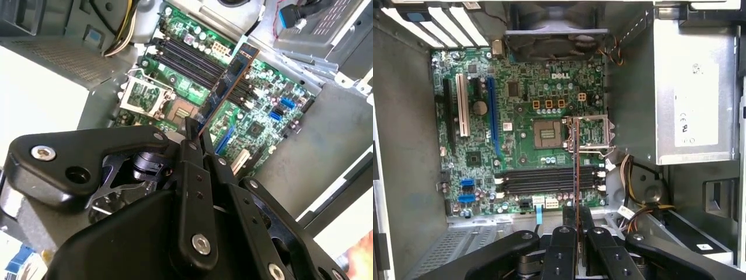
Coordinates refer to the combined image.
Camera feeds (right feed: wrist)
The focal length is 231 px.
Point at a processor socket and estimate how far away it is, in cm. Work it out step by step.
Location: (548, 132)
Edges: (547, 120), (547, 148)
Span in pixels = 148 - 120 = 28 px
Actual span ~ 4.1 cm
Depth = focal length * actual span / span in pixels = 231 * 4.1 / 28 = 33.8 cm
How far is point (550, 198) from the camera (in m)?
0.348
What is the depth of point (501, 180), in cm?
33.0
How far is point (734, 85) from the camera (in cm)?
21.0
